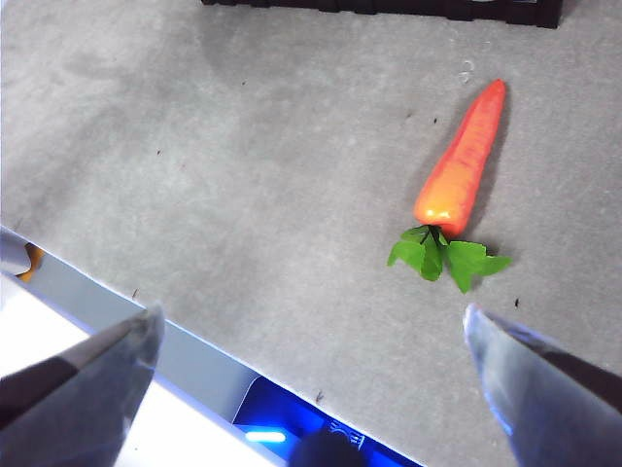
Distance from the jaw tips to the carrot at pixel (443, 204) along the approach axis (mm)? roughly 188 mm
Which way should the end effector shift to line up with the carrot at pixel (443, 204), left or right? right
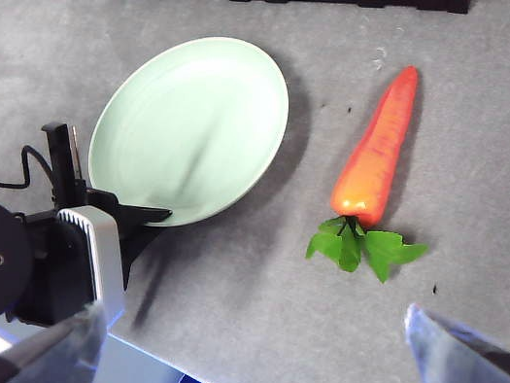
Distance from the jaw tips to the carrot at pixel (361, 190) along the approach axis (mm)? roughly 190 mm
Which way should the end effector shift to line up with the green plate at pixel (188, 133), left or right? left
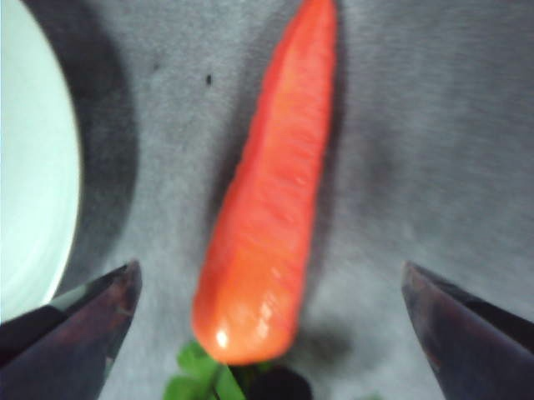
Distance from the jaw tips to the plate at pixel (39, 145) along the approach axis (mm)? roughly 51 mm
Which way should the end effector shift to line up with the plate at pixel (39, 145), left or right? left
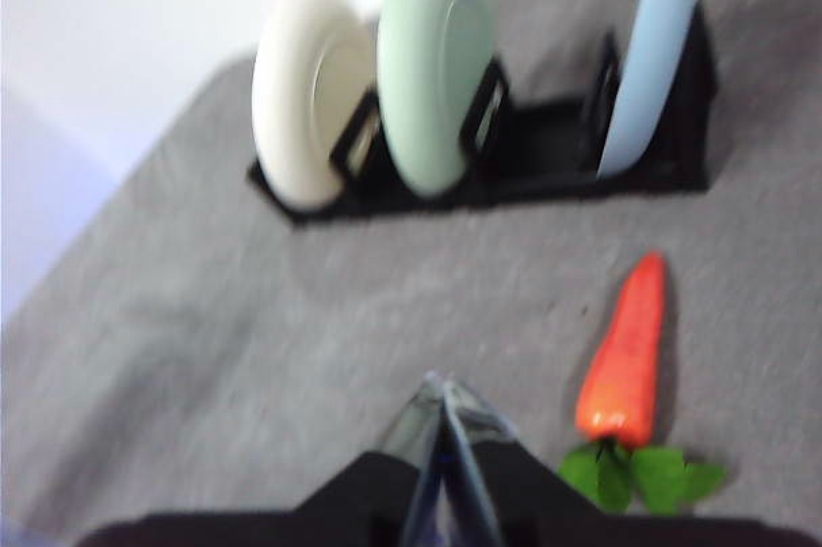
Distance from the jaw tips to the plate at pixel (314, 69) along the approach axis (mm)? roughly 387 mm
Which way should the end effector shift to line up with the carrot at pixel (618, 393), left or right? right
